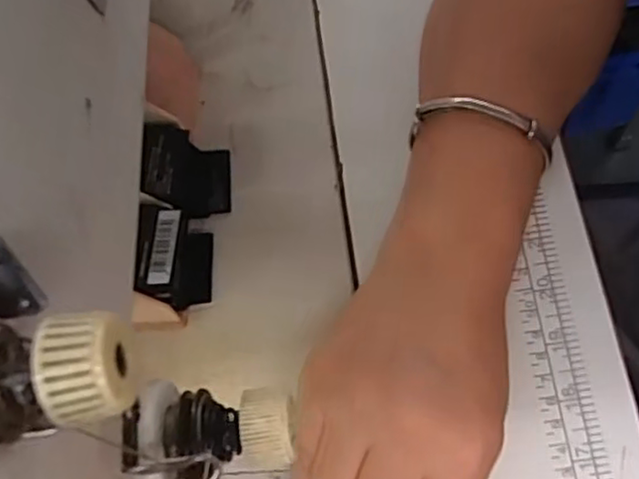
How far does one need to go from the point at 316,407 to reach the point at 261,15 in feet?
0.750

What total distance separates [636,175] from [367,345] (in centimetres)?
103.0

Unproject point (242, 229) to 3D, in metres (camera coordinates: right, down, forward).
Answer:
(-0.036, -0.005, 0.332)

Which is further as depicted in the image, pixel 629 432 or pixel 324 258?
pixel 324 258

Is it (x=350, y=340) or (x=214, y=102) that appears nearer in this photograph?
(x=350, y=340)

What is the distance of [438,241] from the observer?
0.260 metres

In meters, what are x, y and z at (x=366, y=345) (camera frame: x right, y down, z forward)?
(0.017, 0.038, 0.235)

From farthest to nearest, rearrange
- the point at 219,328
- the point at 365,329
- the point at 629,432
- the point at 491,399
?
the point at 219,328 > the point at 629,432 > the point at 365,329 > the point at 491,399

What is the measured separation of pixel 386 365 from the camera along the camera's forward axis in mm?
227

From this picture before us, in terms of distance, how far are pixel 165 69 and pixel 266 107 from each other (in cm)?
5.3

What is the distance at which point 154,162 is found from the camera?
1.029 feet

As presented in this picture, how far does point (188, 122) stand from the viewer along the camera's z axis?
35.5cm

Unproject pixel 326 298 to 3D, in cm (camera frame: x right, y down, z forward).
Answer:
(0.4, 2.8, 31.3)

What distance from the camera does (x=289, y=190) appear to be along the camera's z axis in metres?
0.336

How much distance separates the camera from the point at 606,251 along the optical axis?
1.542 feet

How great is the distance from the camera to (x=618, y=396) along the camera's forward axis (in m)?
0.278

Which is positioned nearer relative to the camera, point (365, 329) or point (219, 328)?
point (365, 329)

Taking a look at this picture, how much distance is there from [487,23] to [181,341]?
0.700ft

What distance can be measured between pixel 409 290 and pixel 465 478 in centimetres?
7.3

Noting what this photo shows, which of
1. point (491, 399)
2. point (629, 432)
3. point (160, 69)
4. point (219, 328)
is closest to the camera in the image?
point (491, 399)

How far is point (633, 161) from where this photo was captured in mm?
1094

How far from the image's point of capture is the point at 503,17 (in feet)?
1.070

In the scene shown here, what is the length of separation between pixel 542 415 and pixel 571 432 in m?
0.014
